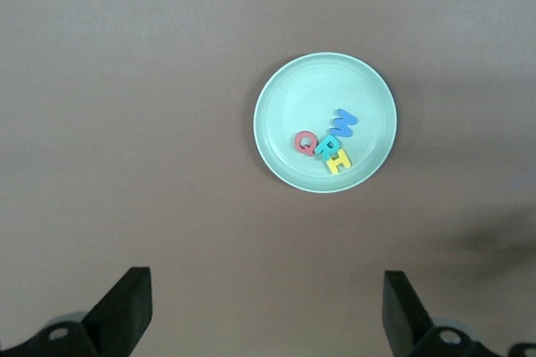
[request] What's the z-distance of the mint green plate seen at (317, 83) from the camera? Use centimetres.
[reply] 55.6 cm
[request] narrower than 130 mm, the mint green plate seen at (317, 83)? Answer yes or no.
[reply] no
